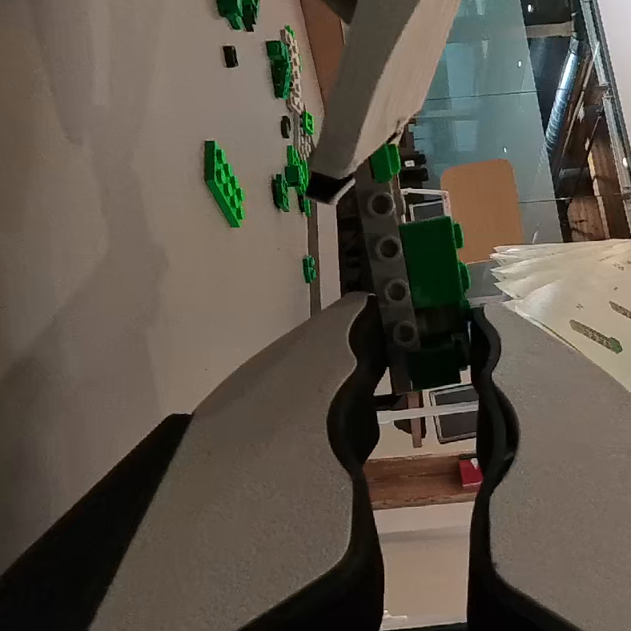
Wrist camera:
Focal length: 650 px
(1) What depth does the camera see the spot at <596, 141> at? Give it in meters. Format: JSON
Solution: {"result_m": 4.661}
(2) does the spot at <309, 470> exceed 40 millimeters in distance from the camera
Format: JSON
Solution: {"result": true}
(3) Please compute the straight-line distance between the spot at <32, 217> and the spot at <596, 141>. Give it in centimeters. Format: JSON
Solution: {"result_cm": 520.5}
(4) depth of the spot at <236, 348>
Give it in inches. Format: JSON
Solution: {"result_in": 9.6}
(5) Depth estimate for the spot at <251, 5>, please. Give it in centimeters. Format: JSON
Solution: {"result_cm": 30.6}
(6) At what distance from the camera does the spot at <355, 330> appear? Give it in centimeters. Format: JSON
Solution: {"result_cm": 11.4}
